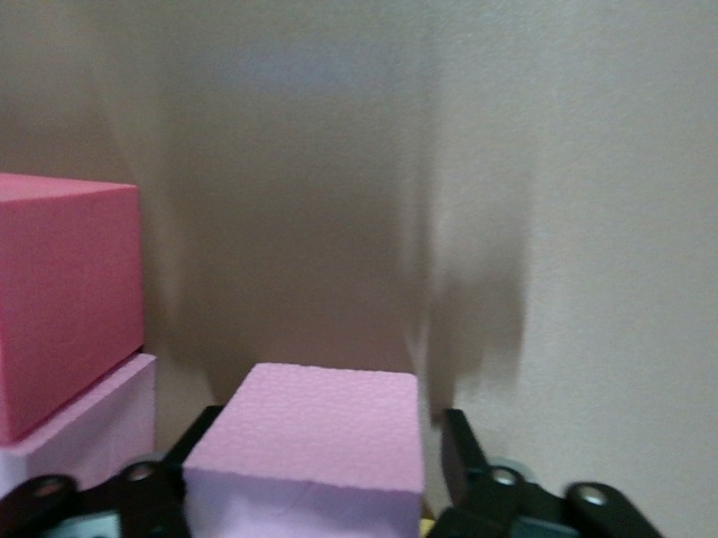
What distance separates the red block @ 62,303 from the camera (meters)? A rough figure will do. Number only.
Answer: 0.11
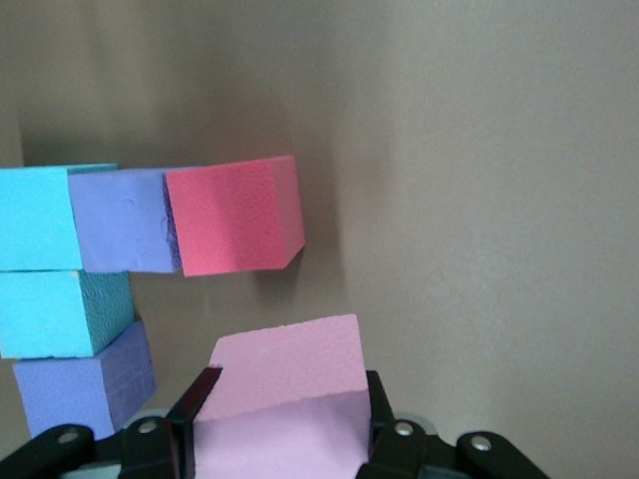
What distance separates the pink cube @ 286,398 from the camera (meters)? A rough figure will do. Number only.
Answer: 0.13
